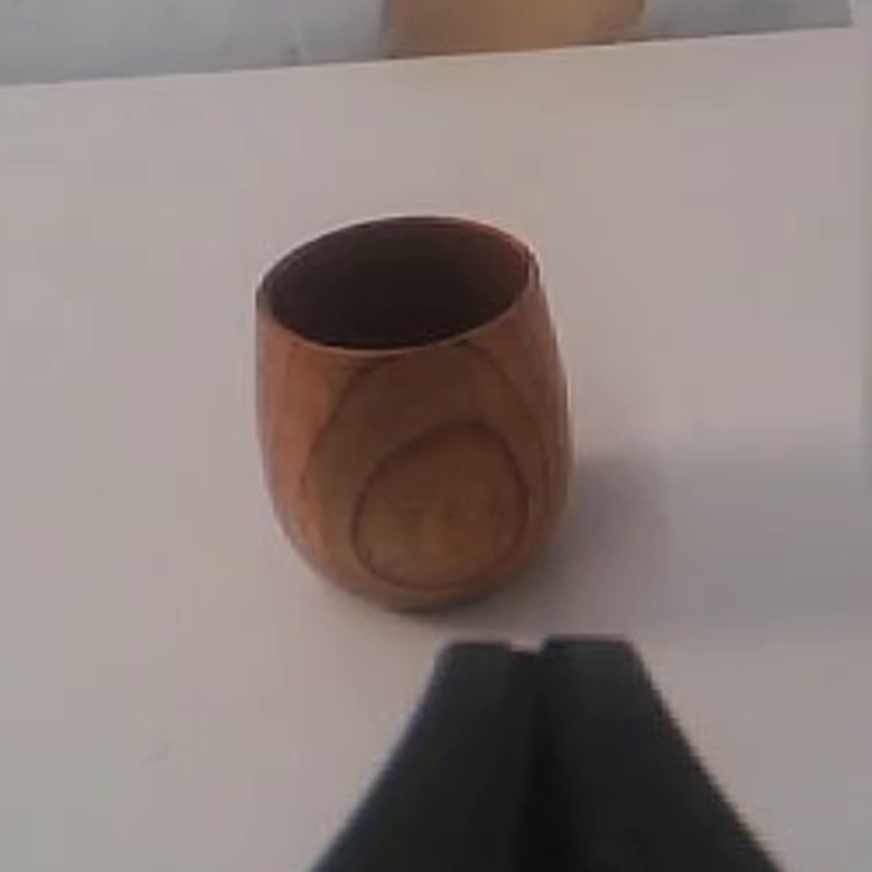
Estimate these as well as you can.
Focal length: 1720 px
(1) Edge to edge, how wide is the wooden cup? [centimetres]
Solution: The real-world width of the wooden cup is close to 6.9 cm.
